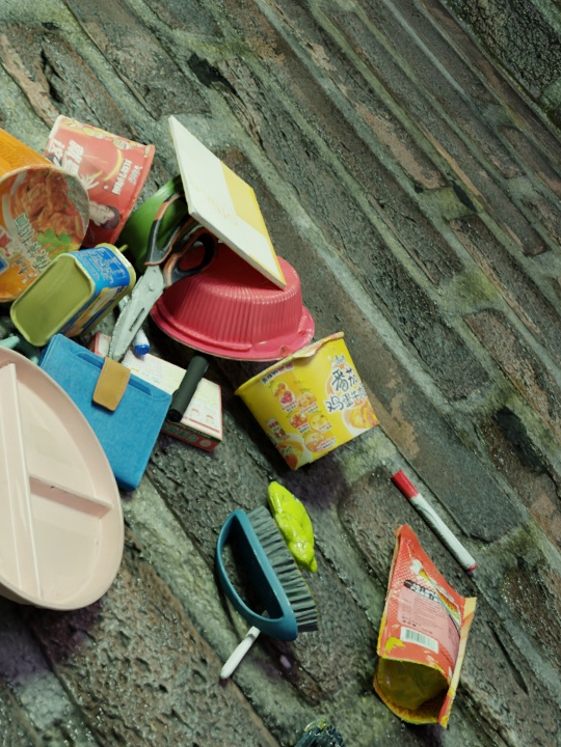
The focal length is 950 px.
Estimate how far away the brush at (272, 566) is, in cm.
89.4
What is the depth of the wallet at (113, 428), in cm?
88.8
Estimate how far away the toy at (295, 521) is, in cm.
96.9
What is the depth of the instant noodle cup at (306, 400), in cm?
104.8
